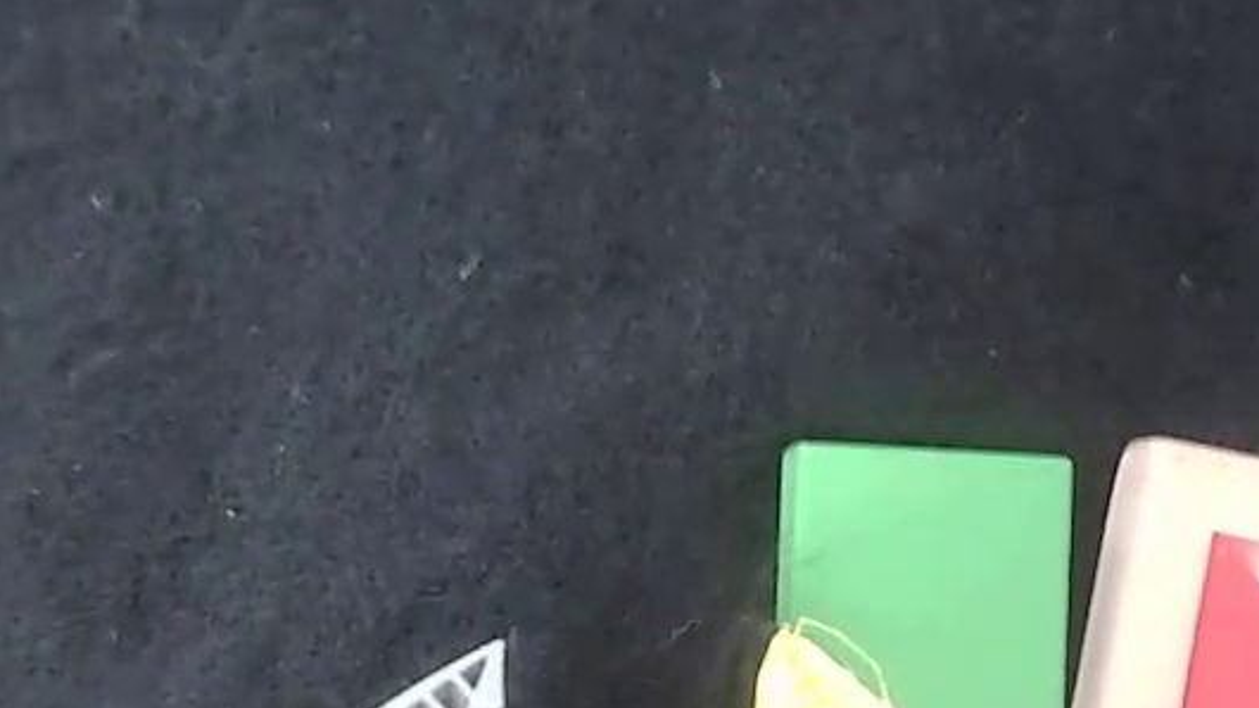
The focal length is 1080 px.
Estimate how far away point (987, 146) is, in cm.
14.1
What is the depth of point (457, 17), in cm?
14.0
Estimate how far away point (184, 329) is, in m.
0.14
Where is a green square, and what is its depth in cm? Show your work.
Location: (929, 585)
Endpoints: (775, 584), (1067, 596)
Size in the image = √((1067 - 775)² + (596 - 584)²) = 292 px
True size ≈ 3.5 cm
Depth = focal length × true size / size in the image = 1080 × 3.5 / 292 = 12.9 cm
